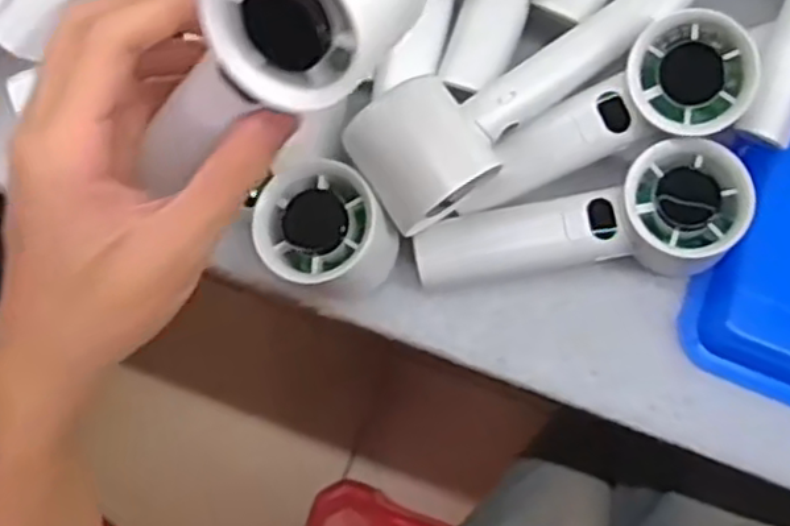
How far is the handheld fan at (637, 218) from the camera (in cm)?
41.9
